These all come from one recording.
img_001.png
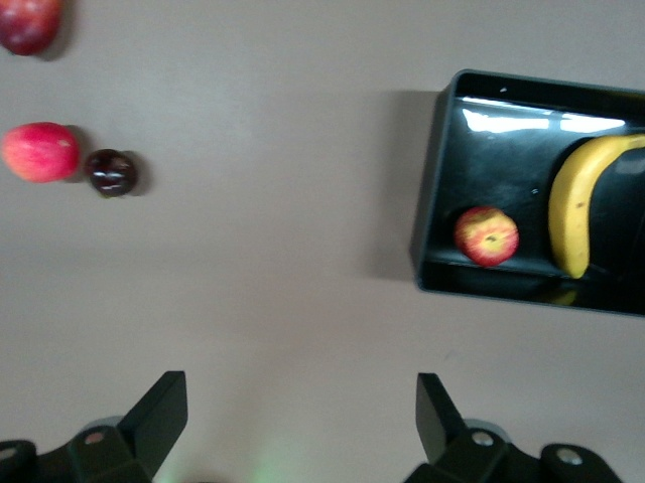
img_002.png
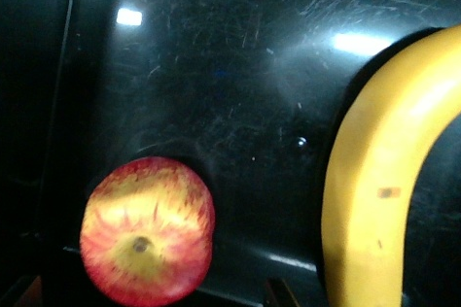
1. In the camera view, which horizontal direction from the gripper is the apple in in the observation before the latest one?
Right.
